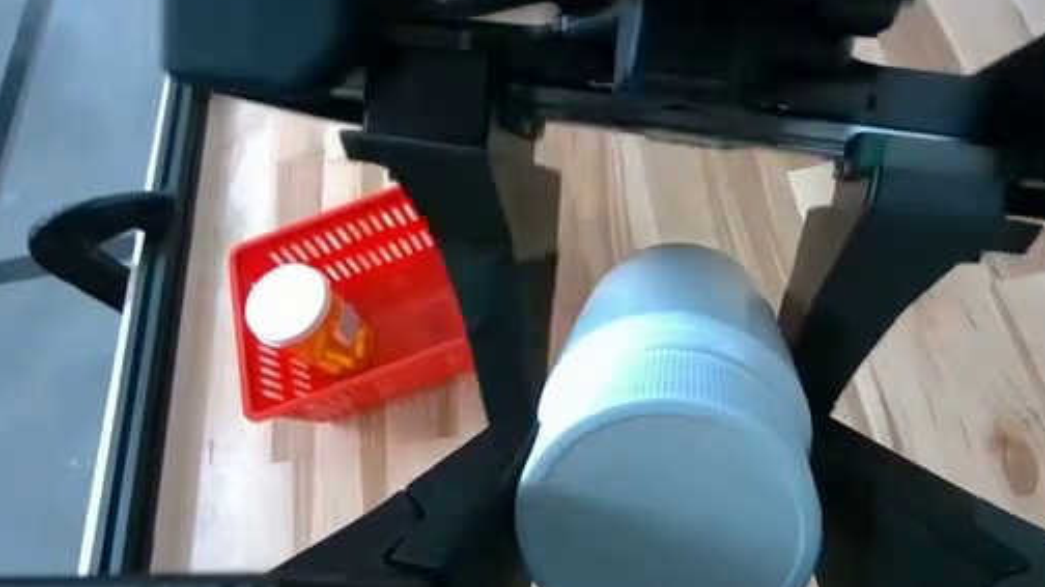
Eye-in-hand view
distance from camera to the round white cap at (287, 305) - 35.1 cm
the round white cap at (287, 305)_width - 4.6 cm
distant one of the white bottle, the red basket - the red basket
